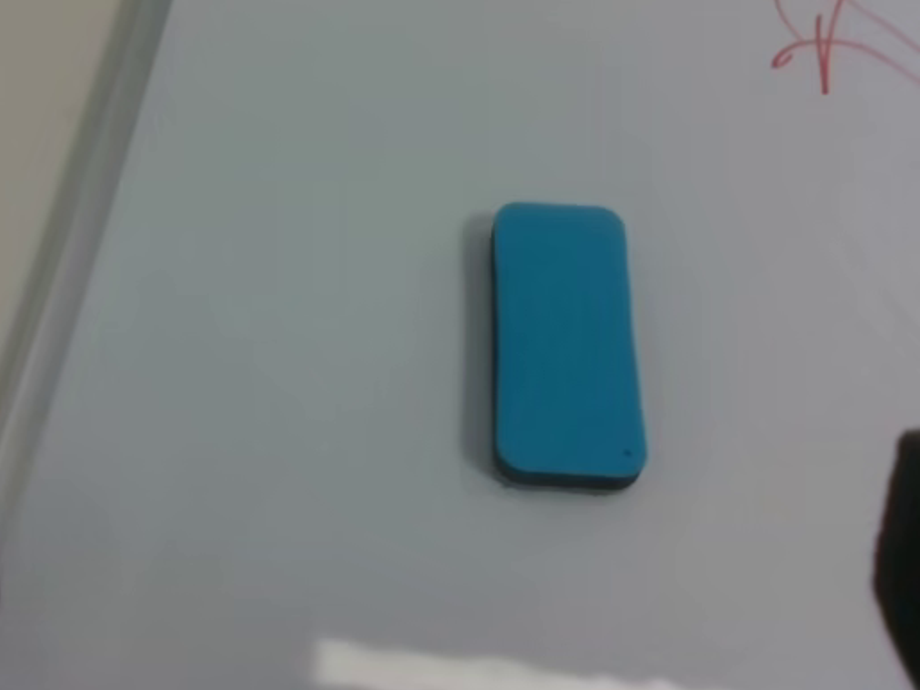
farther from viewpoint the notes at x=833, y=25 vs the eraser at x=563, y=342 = the notes
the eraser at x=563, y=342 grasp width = 5 cm
